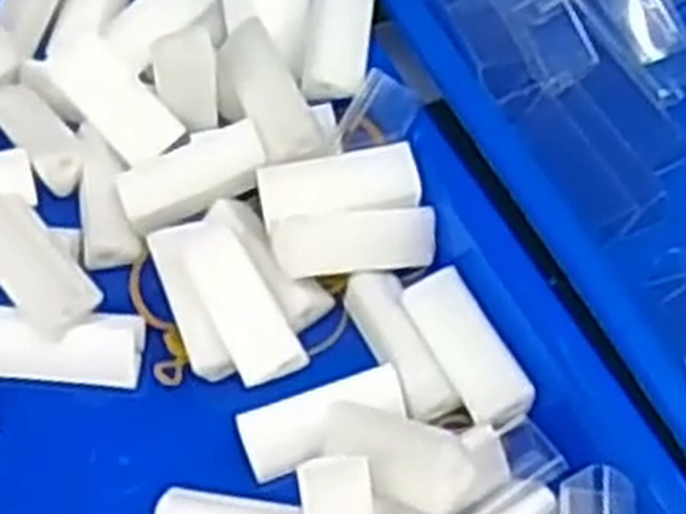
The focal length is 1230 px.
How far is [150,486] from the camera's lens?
337mm

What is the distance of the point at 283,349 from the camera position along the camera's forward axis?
0.342 metres

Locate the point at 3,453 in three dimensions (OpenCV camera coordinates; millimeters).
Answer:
(-96, 56, 346)

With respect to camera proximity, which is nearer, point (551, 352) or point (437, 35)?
point (551, 352)

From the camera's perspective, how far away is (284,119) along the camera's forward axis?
0.370 m

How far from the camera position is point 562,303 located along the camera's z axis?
33.9 cm

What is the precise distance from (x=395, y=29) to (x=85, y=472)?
16.9cm

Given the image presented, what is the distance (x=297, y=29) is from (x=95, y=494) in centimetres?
15.9

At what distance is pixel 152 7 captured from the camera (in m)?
0.394

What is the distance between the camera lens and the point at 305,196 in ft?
1.165

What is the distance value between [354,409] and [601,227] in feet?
0.342

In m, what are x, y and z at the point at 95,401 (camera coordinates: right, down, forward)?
(-0.071, 0.041, 0.352)

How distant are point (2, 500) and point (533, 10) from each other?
0.227 m

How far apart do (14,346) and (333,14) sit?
0.458 feet

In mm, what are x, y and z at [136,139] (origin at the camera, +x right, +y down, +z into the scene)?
(-65, -37, 384)

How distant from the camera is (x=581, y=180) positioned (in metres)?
0.384

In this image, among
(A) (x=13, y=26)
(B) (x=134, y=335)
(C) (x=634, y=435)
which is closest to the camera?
(C) (x=634, y=435)

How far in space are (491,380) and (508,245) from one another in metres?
0.039

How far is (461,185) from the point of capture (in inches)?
14.13

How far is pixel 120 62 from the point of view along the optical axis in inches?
15.18

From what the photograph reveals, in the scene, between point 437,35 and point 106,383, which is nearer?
point 106,383

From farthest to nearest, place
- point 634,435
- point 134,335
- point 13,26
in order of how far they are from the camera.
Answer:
point 13,26 → point 134,335 → point 634,435

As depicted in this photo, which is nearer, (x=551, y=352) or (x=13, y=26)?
(x=551, y=352)
